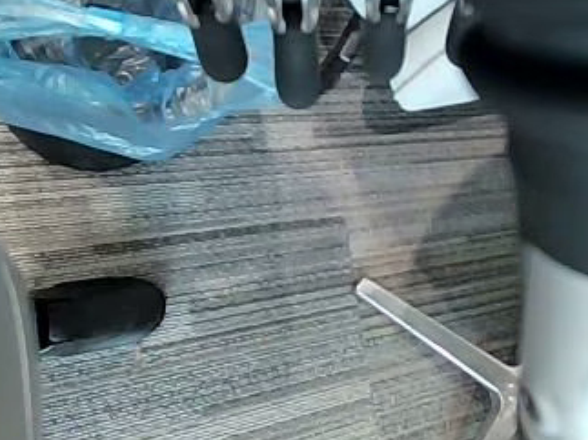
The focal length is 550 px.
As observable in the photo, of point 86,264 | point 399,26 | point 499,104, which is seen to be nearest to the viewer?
point 499,104

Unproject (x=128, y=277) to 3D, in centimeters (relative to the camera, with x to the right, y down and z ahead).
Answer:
(-16.4, 5.6, 57.7)

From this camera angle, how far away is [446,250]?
0.693 meters

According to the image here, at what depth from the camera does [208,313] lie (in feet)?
1.961

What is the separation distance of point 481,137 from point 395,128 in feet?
0.448

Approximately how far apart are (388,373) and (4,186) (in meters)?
0.451

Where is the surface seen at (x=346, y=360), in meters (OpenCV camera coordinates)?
(0.063, 0.161, 0.638)

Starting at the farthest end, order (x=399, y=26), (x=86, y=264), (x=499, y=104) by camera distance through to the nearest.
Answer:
1. (x=86, y=264)
2. (x=399, y=26)
3. (x=499, y=104)

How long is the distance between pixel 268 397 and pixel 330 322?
104 millimetres

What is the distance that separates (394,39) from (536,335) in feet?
0.348

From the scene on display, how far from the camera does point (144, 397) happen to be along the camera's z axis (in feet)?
1.884

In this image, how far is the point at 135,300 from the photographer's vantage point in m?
0.564

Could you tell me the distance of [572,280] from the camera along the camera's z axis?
0.202 ft

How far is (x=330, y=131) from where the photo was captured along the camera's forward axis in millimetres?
659

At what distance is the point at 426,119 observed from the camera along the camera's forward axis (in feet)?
2.312

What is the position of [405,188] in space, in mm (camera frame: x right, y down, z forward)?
(143, -42, 683)

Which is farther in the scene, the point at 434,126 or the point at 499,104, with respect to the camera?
the point at 434,126

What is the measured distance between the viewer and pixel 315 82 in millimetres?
163

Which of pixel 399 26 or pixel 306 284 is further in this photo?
pixel 306 284

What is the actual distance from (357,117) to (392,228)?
5.72 inches

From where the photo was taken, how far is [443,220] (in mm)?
695

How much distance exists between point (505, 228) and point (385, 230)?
0.187m
